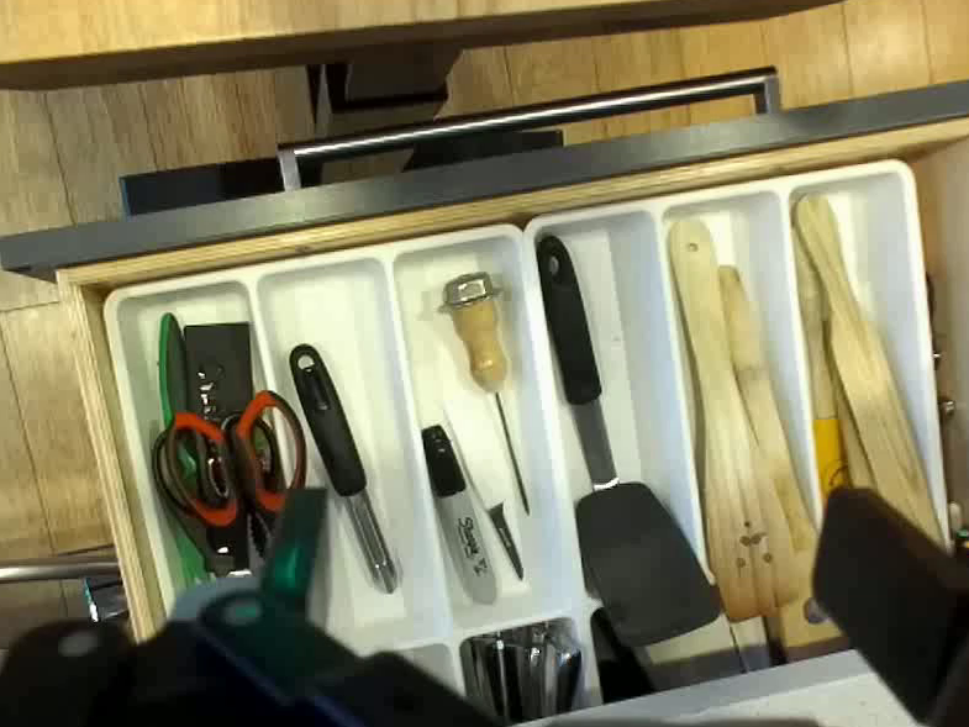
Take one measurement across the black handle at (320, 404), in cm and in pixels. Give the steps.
True span: about 11.1 cm
Endpoints: (299, 346), (354, 494)
Span in pixels = sqrt((354 - 299)^2 + (494 - 346)^2) = 158 px
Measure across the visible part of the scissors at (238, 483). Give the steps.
True span: about 9.8 cm
Endpoints: (164, 502), (305, 467)
Span in pixels = sqrt((305 - 164)^2 + (502 - 467)^2) = 145 px
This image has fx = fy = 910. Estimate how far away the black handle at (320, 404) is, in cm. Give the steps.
Distance = focal length * true span / span in pixels = 910 * 11.1 / 158 = 63.9 cm
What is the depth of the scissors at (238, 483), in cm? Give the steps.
Distance = focal length * true span / span in pixels = 910 * 9.8 / 145 = 61.5 cm
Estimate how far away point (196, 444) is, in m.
0.608
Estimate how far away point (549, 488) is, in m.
0.646
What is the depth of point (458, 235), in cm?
62.4
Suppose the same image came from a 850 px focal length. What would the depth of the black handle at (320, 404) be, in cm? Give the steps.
Distance = focal length * true span / span in pixels = 850 * 11.1 / 158 = 59.7 cm
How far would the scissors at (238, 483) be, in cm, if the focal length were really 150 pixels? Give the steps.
Distance = focal length * true span / span in pixels = 150 * 9.8 / 145 = 10.1 cm
